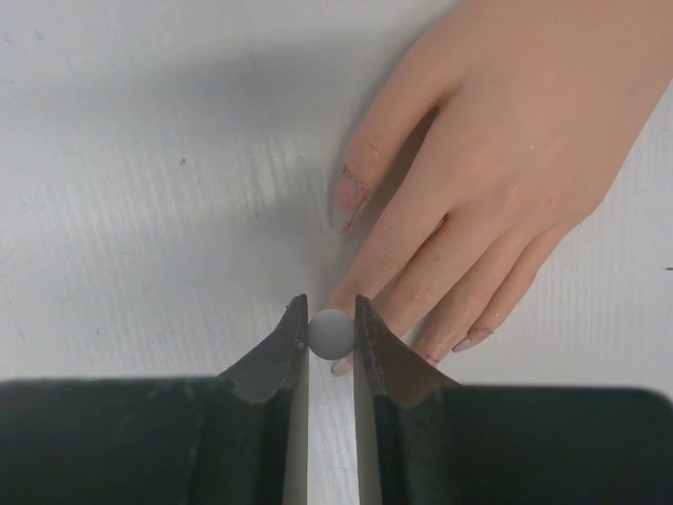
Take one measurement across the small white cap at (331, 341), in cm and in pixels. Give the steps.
Real span ≈ 1.6 cm
Endpoints: (331, 309), (331, 360)
Span in the image = 360 - 309 = 51 px
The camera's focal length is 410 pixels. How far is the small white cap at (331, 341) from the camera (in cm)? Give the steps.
Distance from the camera = focal length × real span / span in the image = 410 × 1.6 / 51 = 12.9 cm
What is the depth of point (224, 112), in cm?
15.9
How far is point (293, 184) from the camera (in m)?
0.166
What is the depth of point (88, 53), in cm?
15.3
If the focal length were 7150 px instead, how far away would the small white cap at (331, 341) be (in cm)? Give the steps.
Distance from the camera = focal length × real span / span in the image = 7150 × 1.6 / 51 = 224.3 cm
